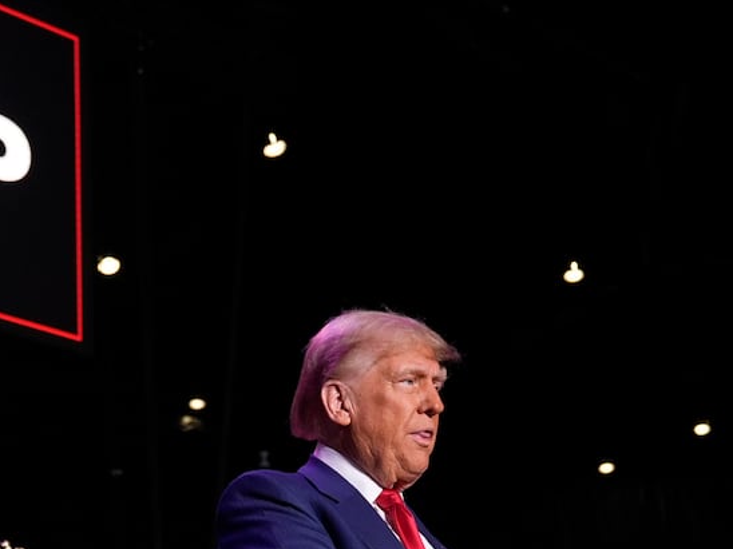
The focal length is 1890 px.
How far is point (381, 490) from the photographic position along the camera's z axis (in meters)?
2.78

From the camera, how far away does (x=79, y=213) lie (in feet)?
26.3

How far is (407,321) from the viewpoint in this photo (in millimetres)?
2881

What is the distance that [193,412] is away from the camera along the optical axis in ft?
64.5
